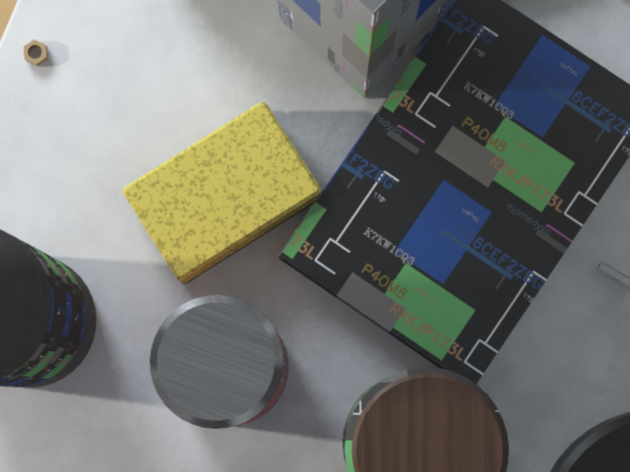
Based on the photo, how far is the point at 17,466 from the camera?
0.911 meters

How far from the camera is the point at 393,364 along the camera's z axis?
36.04 inches

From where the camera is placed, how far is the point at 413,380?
29.98 inches

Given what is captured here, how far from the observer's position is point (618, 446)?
0.875 meters

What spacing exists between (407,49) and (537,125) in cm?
8.6

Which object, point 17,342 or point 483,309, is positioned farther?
point 483,309

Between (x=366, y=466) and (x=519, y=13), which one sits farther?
(x=519, y=13)

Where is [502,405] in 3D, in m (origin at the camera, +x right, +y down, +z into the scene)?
(0.106, 0.096, 0.912)

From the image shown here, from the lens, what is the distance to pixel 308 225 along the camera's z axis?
2.957ft

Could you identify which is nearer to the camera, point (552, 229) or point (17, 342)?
point (17, 342)

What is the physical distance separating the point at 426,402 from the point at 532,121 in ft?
0.708

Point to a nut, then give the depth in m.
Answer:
[31, 46], 0.932 m

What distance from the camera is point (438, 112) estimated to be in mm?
907

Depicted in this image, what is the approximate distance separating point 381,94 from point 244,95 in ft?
0.259

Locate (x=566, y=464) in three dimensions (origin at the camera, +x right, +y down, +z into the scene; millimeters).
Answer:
(136, 124, 876)

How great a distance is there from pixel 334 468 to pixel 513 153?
203 mm

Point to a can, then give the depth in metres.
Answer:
(219, 362), 0.794 metres

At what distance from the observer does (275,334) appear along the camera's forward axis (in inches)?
31.44

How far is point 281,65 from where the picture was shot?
0.934 metres
